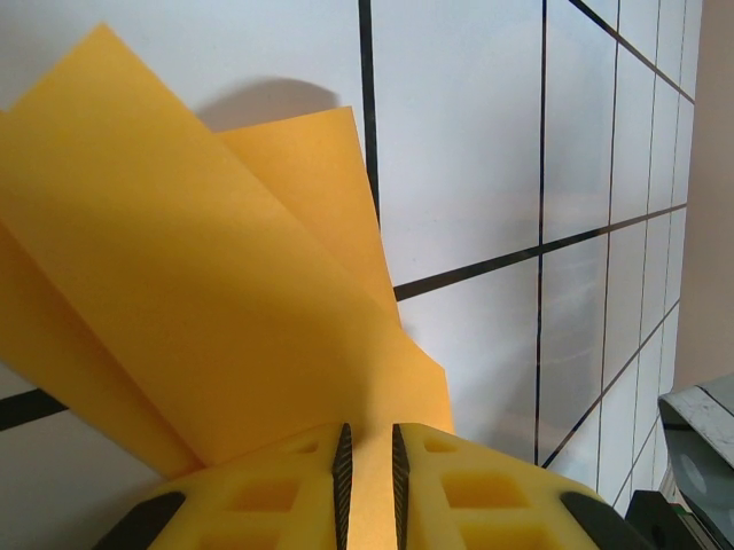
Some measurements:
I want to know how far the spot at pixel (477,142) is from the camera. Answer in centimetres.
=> I'd estimate 13.6 centimetres.
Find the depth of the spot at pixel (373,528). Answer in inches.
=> 4.2 inches or so.
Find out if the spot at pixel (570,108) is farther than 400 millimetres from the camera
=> no
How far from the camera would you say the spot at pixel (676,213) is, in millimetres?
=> The depth is 419 millimetres.
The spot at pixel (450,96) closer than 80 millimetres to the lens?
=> no
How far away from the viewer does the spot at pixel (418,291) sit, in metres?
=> Around 0.119 metres.
